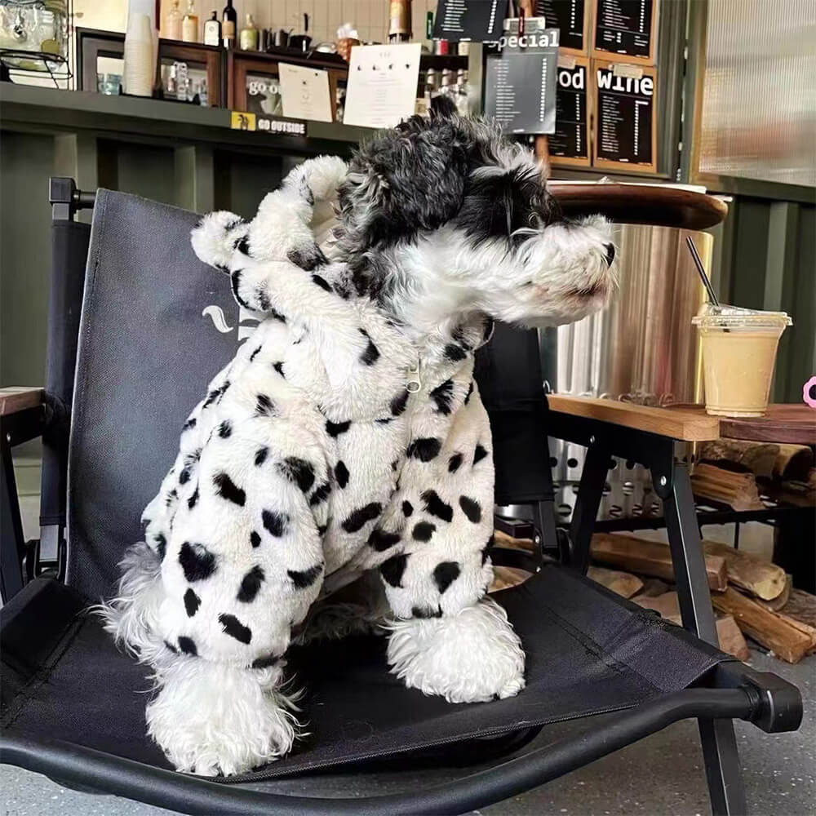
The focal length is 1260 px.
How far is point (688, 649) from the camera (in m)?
1.194
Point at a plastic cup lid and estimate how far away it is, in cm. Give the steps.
Position in the image: (739, 317)
Edge pixels: (692, 317), (792, 321)
Size in pixels = √((792 − 692)² + (321 − 317)²) = 100 px
Physical size ≈ 10.6 cm
Distance from the camera = focal length × physical size ÷ size in pixels = 1260 × 10.6 ÷ 100 = 133.6 cm
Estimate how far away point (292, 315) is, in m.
1.205
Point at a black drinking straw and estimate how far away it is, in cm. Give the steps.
Position in the image: (702, 272)
Edge pixels: (687, 237), (716, 305)
Size in pixels = √((716 − 687)² + (305 − 237)²) = 74 px
Physical size ≈ 8.3 cm
Distance from the camera = focal length × physical size ÷ size in pixels = 1260 × 8.3 ÷ 74 = 141.3 cm
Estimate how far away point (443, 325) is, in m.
1.238
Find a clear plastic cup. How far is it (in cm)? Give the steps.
Position in the image: (738, 357)
Edge pixels: (735, 415), (741, 308)
Size in pixels = √((741 − 735)² + (415 − 308)²) = 107 px
Physical size ≈ 11.3 cm
Distance from the camera = focal length × physical size ÷ size in pixels = 1260 × 11.3 ÷ 107 = 133.1 cm
